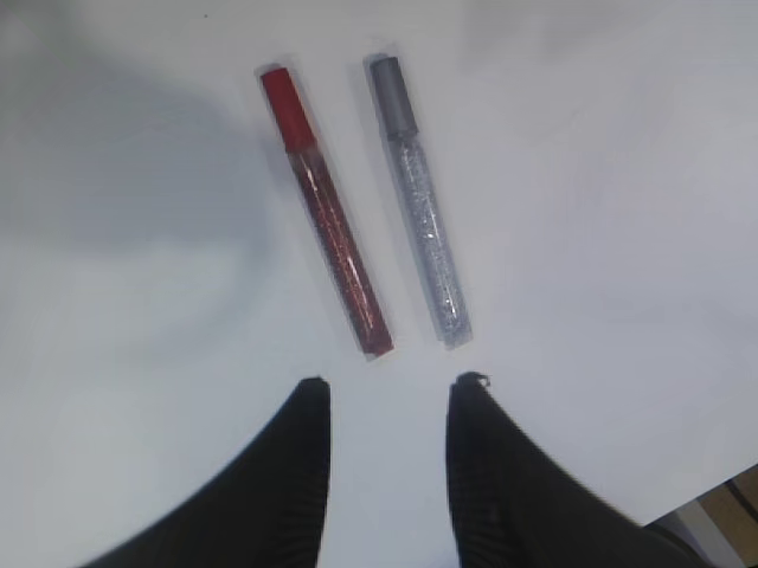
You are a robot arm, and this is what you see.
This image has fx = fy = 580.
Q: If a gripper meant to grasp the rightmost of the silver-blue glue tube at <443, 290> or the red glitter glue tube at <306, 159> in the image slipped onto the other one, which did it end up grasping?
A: The red glitter glue tube.
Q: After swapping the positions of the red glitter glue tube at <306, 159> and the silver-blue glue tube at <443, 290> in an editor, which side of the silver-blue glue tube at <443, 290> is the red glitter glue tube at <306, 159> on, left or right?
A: Right.
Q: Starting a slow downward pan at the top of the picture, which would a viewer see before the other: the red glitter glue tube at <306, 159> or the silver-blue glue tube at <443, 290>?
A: The red glitter glue tube.
